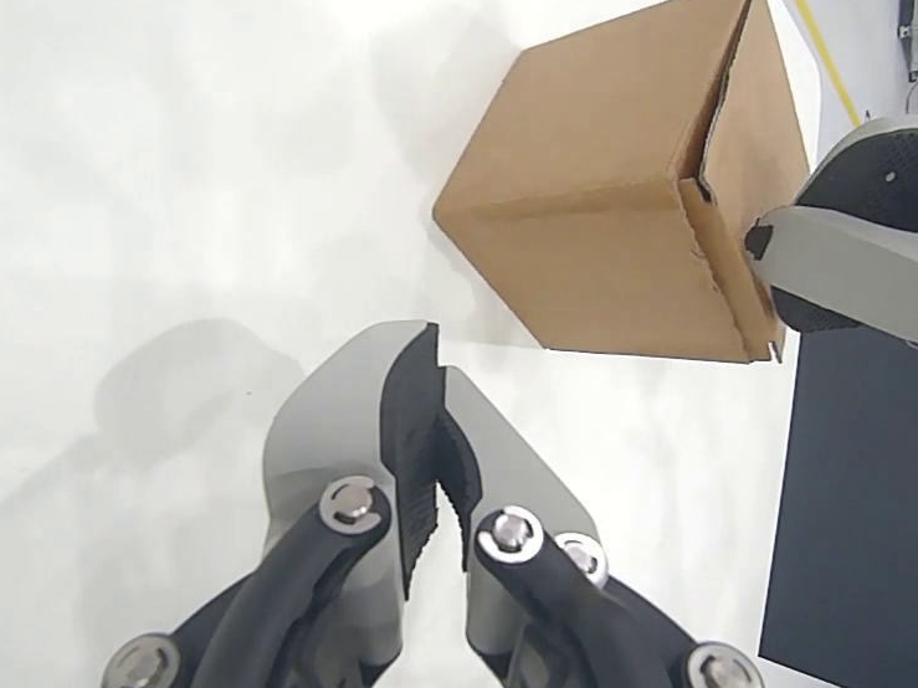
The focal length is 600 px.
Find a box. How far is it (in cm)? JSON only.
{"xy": [608, 190], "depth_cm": 14.9}
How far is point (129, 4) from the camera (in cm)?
12.0
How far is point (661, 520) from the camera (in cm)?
34.3
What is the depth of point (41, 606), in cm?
11.8
